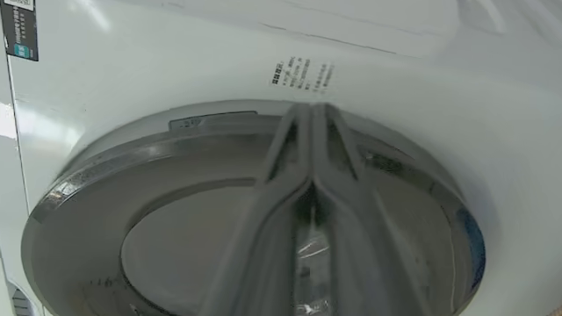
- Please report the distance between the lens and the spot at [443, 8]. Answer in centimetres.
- The camera is 45.3cm from the spot at [443, 8].
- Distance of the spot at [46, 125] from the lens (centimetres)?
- Around 38.1cm.
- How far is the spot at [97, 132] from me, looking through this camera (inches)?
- It's roughly 15.2in from the lens.
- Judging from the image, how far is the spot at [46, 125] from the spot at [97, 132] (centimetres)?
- Straight line: 4.2cm.
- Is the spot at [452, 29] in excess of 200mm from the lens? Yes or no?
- Yes.
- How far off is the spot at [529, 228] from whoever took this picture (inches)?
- Estimated at 19.7in.
